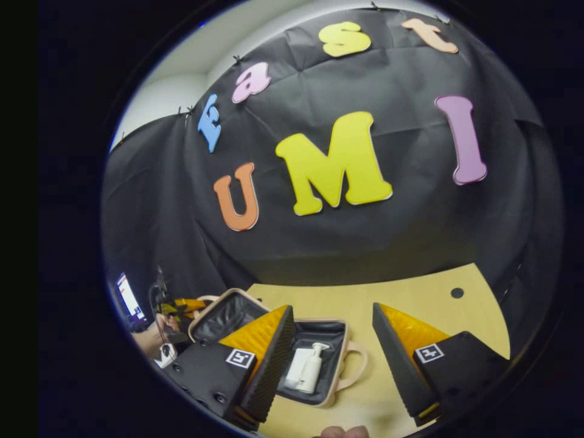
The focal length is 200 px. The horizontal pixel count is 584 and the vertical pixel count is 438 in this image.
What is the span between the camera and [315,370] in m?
0.35

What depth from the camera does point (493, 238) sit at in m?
0.45

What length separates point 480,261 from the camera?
494 mm

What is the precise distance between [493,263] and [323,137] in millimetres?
863

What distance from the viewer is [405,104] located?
0.46 meters

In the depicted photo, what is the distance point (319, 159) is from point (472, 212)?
57.1cm

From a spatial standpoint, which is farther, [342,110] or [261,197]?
[261,197]

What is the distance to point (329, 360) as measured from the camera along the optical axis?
0.40 meters

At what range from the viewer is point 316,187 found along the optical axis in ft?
2.29

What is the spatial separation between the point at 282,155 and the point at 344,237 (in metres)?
0.41

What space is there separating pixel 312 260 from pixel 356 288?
0.23 metres

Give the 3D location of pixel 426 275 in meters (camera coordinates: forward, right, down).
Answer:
(0.626, 0.521, 0.244)

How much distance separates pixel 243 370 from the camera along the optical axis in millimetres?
60

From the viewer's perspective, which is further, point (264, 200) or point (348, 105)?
point (264, 200)

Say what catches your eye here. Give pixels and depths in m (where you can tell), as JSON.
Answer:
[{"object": "lit screen", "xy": [126, 298]}, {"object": "wooden table", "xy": [415, 298], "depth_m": 0.538}, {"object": "white pump bottle", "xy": [312, 368], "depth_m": 0.361}]

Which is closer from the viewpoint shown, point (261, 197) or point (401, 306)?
point (401, 306)

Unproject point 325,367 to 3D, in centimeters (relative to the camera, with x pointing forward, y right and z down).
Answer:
(37.5, 6.6, 43.5)

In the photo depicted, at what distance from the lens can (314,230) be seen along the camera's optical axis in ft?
2.50
